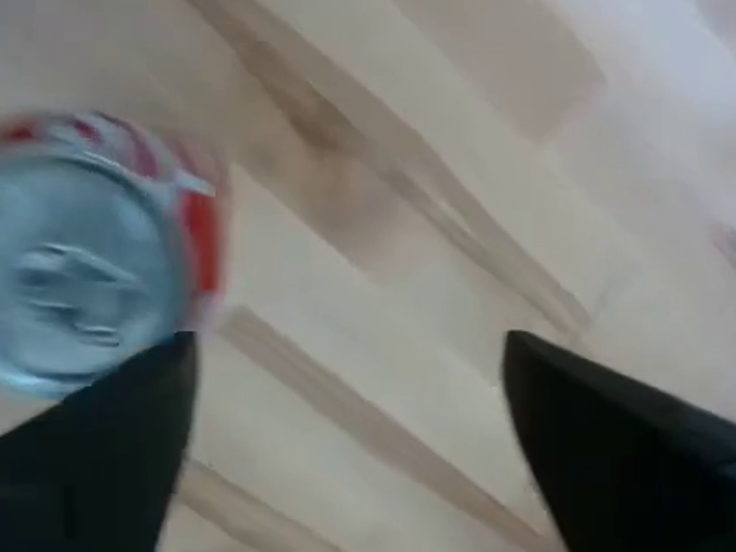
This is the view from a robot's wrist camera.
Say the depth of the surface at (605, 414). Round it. 3 inches.
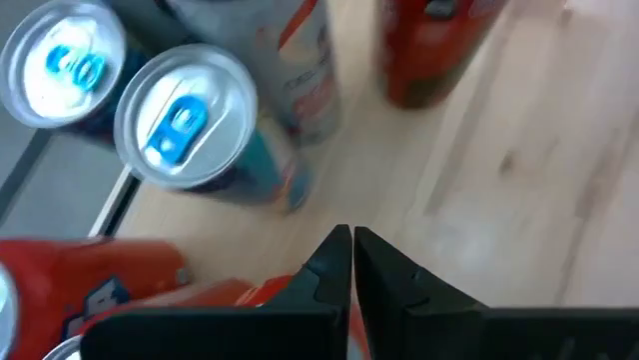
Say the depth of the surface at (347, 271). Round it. 3 inches.
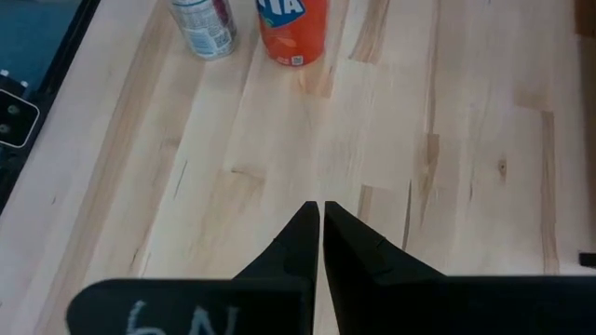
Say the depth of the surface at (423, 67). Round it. 12 inches.
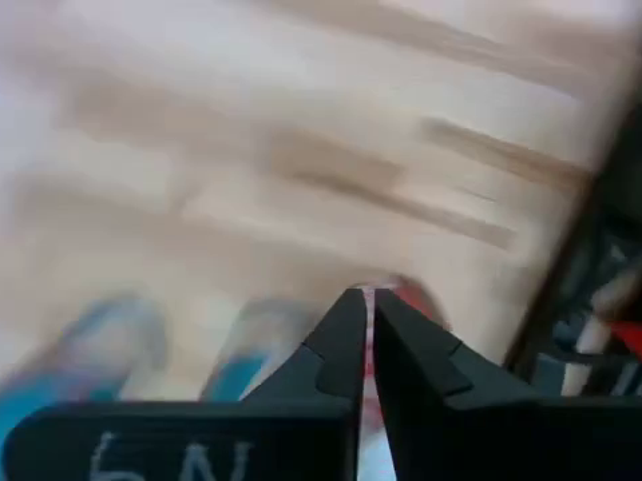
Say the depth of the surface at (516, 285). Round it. 10 inches.
